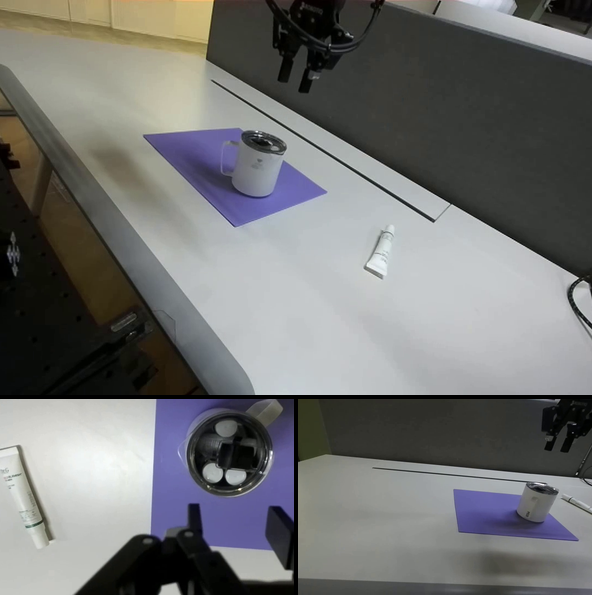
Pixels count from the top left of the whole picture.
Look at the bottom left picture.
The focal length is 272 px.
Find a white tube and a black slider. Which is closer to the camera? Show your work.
White tube: pixel (21, 490), depth ~ 36.3 cm
Black slider: pixel (236, 456), depth ~ 26.9 cm
Compare the depths: 26.9 < 36.3
Closer to the camera: black slider
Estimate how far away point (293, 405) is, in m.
0.343
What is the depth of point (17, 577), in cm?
42.7
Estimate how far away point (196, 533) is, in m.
0.128
